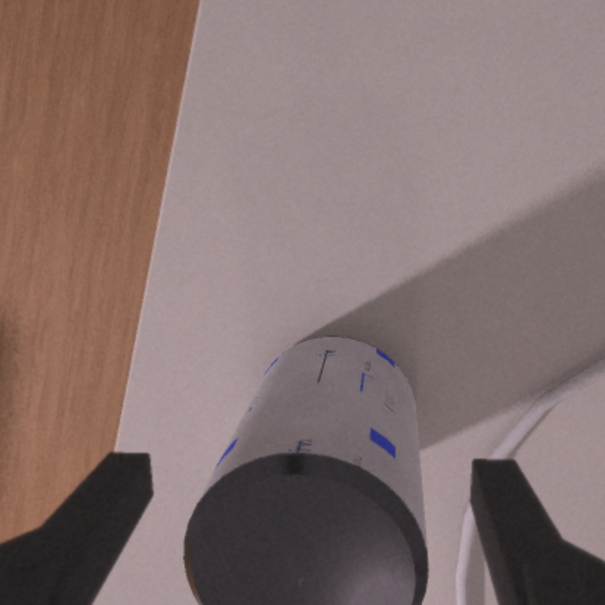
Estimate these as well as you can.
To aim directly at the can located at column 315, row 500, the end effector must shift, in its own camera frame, down.
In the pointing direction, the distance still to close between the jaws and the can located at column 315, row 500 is 4.8 cm.
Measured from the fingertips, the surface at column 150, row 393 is 19.6 cm away.
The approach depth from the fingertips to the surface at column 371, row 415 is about 8.7 cm.
